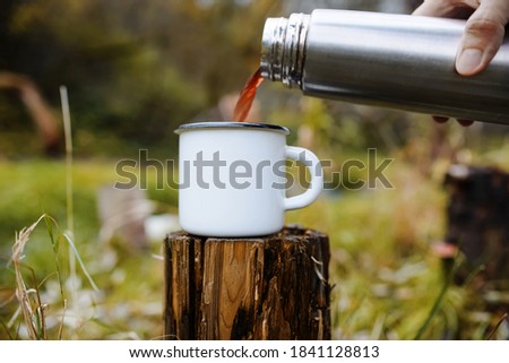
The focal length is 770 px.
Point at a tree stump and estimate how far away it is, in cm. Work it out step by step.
Position in the image: (248, 286)
Edge pixels: (165, 288), (328, 284)
Span in pixels = sqrt((328 - 165)^2 + (288 - 284)^2) = 163 px
True span ≈ 12.2 cm
Distance from the camera = focal length * true span / span in pixels = 770 * 12.2 / 163 = 57.6 cm
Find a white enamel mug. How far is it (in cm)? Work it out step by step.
Position in the image: (239, 178)
Edge pixels: (179, 179), (322, 176)
Span in pixels = sqrt((322 - 179)^2 + (179 - 176)^2) = 143 px
True span ≈ 10.7 cm
Distance from the camera = focal length * true span / span in pixels = 770 * 10.7 / 143 = 57.6 cm
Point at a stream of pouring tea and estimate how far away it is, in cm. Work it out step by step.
Position in the image: (247, 97)
Edge pixels: (236, 121), (259, 68)
Span in pixels = sqrt((259 - 236)^2 + (121 - 68)^2) = 58 px
True span ≈ 4.7 cm
Distance from the camera = focal length * true span / span in pixels = 770 * 4.7 / 58 = 62.4 cm
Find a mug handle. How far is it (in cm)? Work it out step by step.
Position in the image: (313, 174)
Edge pixels: (304, 206), (307, 149)
Span in pixels = sqrt((307 - 304)^2 + (206 - 149)^2) = 57 px
True span ≈ 4.4 cm
Distance from the camera = focal length * true span / span in pixels = 770 * 4.4 / 57 = 59.4 cm
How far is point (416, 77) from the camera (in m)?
0.572
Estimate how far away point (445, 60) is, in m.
0.564
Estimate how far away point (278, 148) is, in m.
0.587
